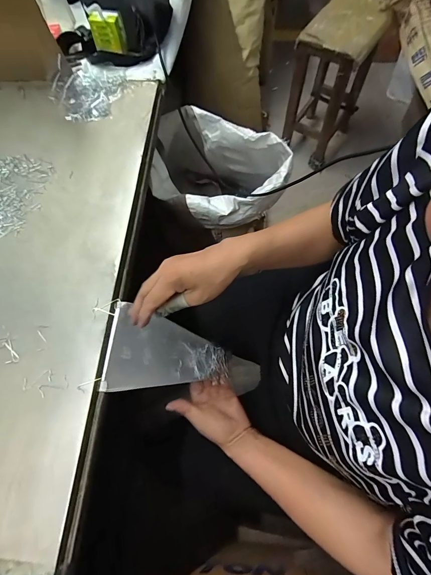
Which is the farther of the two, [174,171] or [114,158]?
[174,171]

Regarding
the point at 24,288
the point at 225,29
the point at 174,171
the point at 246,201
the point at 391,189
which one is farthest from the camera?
the point at 225,29

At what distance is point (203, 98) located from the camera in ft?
4.77

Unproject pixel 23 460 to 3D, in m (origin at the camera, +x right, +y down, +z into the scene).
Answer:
(-0.219, 0.198, 0.346)

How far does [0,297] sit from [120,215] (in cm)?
20.3

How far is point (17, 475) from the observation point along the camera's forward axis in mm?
341

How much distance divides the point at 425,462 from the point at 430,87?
1.12m

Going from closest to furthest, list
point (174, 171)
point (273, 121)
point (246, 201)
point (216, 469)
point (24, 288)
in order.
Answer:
point (24, 288) → point (246, 201) → point (216, 469) → point (174, 171) → point (273, 121)

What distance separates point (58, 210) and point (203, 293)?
0.30 m

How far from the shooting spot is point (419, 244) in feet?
0.75

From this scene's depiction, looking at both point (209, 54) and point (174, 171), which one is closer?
point (174, 171)

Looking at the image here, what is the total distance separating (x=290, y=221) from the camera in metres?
0.43

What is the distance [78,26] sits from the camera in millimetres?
662

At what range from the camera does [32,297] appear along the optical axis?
0.42m

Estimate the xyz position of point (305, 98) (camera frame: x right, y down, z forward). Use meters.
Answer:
(0.462, -0.971, 1.548)

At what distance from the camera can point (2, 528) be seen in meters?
0.32

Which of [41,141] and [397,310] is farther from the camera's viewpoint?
[41,141]

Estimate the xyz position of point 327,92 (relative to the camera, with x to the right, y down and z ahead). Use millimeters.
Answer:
(590, -1022, 1578)

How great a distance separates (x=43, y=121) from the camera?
0.55 metres

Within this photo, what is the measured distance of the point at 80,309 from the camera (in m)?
0.41

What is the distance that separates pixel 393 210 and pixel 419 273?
7.4 cm

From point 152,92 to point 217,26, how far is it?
3.637 ft

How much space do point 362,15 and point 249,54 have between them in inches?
18.92
